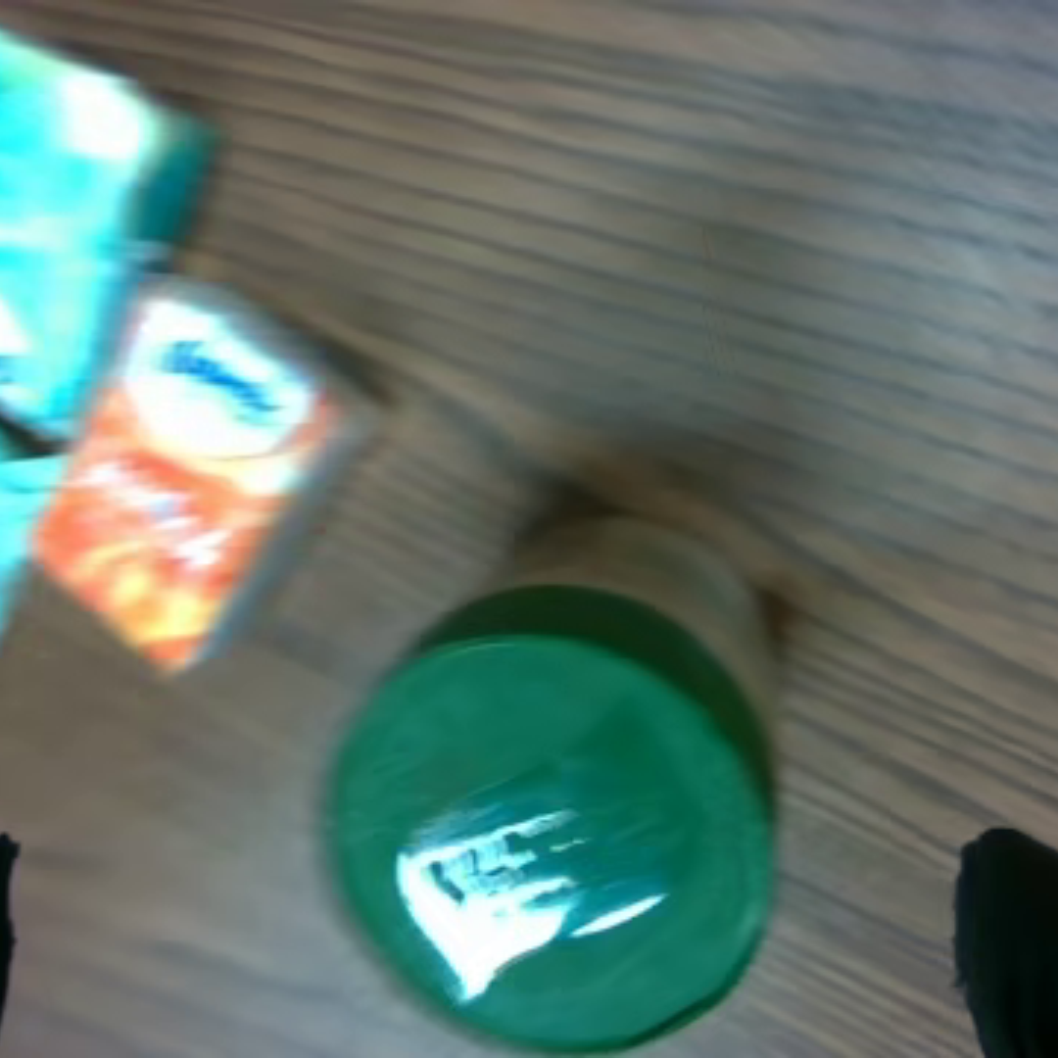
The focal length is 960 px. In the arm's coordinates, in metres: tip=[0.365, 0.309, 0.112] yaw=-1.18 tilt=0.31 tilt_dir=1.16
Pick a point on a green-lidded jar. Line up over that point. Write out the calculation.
Green-lidded jar: pixel (551, 777)
Where the gripper would land: (559, 743)
Gap right in the picture ≈ -0.001 m
Gap up in the picture ≈ -0.005 m
Picture right, in the arm's axes = (cos(yaw), sin(yaw)) = (cos(-1.18), sin(-1.18)) = (0.381, -0.925)
Picture up, in the arm's axes = (-sin(yaw), cos(yaw)) = (0.925, 0.381)
Move = gap right * picture right + gap up * picture up = -0.001 * (0.381, -0.925) + (-0.005) * (0.925, 0.381) = (-0.005, -0.001) m
New position = tip + move = (0.365, 0.309) + (-0.005, -0.001) = (0.360, 0.308) m
Distance to move = sqrt((-0.005)^2 + (-0.001)^2) = 0.005 m
Lined up before moving (within 0.02 m)? 0.005 < 0.02, so yes
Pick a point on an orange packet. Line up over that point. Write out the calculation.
Orange packet: pixel (224, 427)
Where the gripper would land: (559, 743)
Gap right in the picture ≈ -0.078 m
Gap up in the picture ≈ 0.033 m
Picture right, in the arm's axes = (cos(yaw), sin(yaw)) = (cos(-1.18), sin(-1.18)) = (0.381, -0.925)
Picture up, in the arm's axes = (-sin(yaw), cos(yaw)) = (0.925, 0.381)
Move = gap right * picture right + gap up * picture up = -0.078 * (0.381, -0.925) + 0.033 * (0.925, 0.381) = (0.001, 0.085) m
New position = tip + move = (0.365, 0.309) + (0.001, 0.085) = (0.366, 0.394) m
Distance to move = sqrt(0.001^2 + 0.085^2) = 0.085 m
Lined up before moving (within 0.02 m)? 0.085 >= 0.02, so no
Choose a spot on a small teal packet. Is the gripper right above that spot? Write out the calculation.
Small teal packet: pixel (60, 163)
Where the gripper would land: (559, 743)
Gap right in the picture ≈ -0.113 m
Gap up in the picture ≈ 0.085 m
Picture right, in the arm's axes = (cos(yaw), sin(yaw)) = (cos(-1.18), sin(-1.18)) = (0.381, -0.925)
Picture up, in the arm's axes = (-sin(yaw), cos(yaw)) = (0.925, 0.381)
Move = gap right * picture right + gap up * picture up = -0.113 * (0.381, -0.925) + 0.085 * (0.925, 0.381) = (0.036, 0.137) m
New position = tip + move = (0.365, 0.309) + (0.036, 0.137) = (0.401, 0.446) m
Distance to move = sqrt(0.036^2 + 0.137^2) = 0.142 m
Lined up (within 0.02 m)? 0.142 >= 0.02, so no
